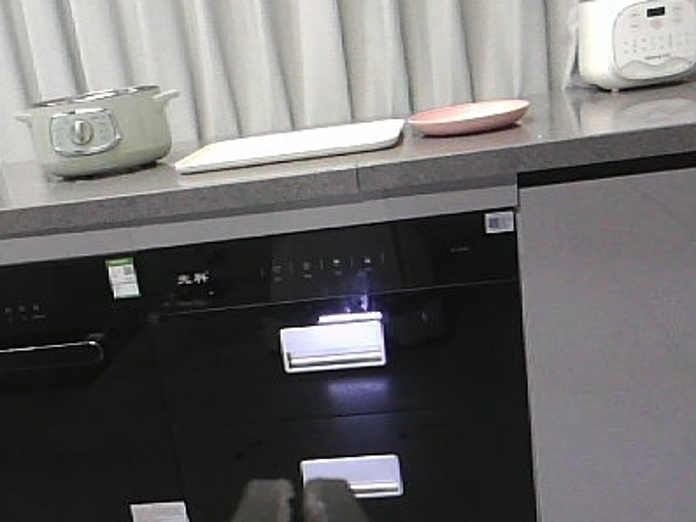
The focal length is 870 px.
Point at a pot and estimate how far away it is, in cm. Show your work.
Position in the image: (92, 134)
Edge pixels: (34, 142), (167, 122)
Apparent span = √((167 − 34)² + (142 − 122)²) = 134 px
True span ≈ 23.7 cm
Distance = focal length × true span ÷ apparent span = 870 × 23.7 ÷ 134 = 153.9 cm
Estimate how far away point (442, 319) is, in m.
1.337
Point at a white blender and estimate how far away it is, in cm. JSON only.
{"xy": [640, 30], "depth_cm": 153.1}
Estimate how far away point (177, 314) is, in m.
1.390
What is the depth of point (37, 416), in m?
1.487
